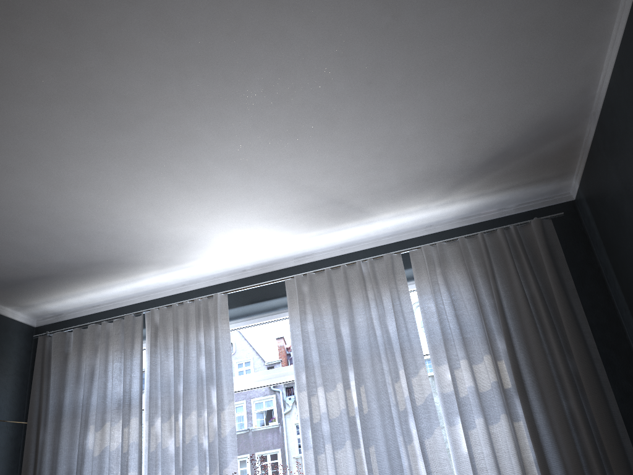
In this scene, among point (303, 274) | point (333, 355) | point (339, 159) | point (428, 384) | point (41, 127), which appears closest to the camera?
point (41, 127)

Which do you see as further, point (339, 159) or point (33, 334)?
point (33, 334)

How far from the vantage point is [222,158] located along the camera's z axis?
9.57ft

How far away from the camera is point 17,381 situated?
4.25 metres

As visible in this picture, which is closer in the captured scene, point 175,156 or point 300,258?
point 175,156

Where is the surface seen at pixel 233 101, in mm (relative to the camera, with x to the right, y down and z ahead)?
(-386, -674, 2546)

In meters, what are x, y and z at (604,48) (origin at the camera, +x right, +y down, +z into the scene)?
(1.33, -0.92, 2.54)

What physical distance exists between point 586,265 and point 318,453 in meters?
2.07

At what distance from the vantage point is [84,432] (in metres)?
3.84

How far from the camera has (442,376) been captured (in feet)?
10.9

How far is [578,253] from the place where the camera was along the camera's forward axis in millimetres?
3580

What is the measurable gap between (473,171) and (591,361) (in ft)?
4.23

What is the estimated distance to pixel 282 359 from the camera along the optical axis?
13.4 feet

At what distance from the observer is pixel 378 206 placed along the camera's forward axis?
3.59 m

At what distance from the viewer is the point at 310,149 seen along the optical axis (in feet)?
9.68

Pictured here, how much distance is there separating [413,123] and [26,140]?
6.25 feet

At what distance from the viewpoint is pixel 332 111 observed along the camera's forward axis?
269 centimetres

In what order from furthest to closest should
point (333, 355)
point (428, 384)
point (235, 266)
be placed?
1. point (235, 266)
2. point (333, 355)
3. point (428, 384)

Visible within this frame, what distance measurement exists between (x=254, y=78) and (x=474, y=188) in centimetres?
173

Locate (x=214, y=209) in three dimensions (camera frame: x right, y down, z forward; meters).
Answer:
(-0.62, -0.23, 3.37)

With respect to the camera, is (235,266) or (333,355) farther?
(235,266)

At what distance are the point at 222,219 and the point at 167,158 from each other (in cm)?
71

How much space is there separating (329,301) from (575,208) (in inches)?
70.0
